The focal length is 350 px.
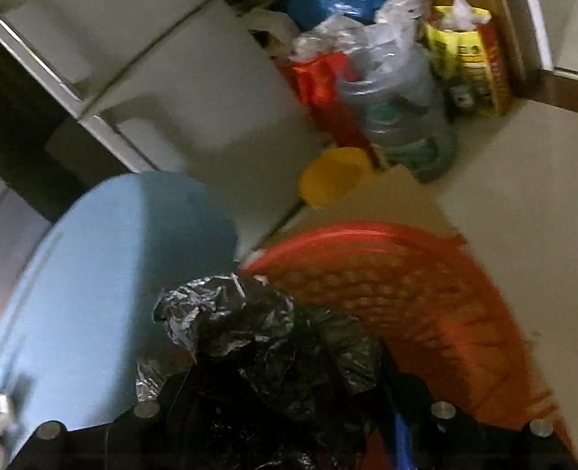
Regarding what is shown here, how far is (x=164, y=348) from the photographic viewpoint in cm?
23.8

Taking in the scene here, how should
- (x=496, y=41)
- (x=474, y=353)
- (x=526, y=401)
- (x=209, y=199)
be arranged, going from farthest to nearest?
(x=496, y=41) > (x=209, y=199) > (x=474, y=353) > (x=526, y=401)

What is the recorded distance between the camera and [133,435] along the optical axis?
0.062m

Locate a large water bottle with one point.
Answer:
(403, 114)

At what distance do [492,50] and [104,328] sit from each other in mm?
1102

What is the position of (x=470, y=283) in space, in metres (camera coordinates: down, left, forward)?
(0.027, -0.105, 0.179)

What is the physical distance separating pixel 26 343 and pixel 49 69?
24.78 inches

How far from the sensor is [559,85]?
2.786ft

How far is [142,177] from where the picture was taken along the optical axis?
45.3 centimetres

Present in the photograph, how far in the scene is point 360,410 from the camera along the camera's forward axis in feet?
0.296

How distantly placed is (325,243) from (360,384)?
0.560 feet

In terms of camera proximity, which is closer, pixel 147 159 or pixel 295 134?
pixel 147 159

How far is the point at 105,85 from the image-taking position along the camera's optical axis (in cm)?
72.4

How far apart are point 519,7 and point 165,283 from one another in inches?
47.62

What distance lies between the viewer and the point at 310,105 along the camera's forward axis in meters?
1.020

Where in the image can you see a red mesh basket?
(425, 300)

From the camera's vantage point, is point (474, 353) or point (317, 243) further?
point (317, 243)

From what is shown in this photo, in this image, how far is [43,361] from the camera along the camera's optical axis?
1.051ft

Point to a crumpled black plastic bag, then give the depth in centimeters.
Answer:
(268, 396), 8.8 centimeters

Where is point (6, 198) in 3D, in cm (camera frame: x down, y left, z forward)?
(-10.4, 71.9, 66.1)
